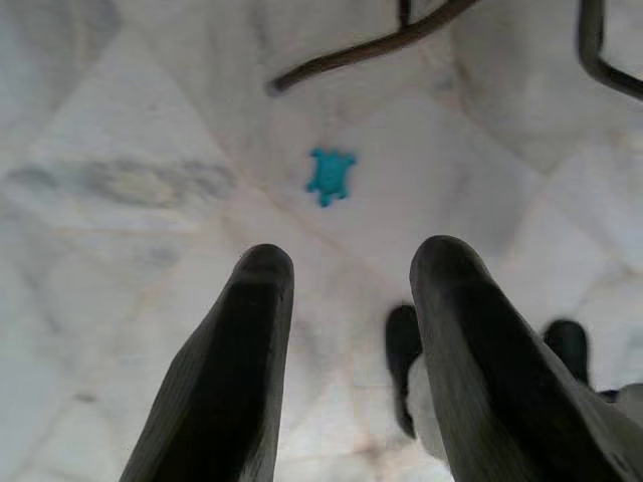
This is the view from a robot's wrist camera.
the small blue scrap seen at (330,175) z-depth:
618 mm
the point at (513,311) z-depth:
72 mm
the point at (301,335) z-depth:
631 mm
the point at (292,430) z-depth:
626 mm
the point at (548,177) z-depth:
631 mm
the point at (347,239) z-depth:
632 mm
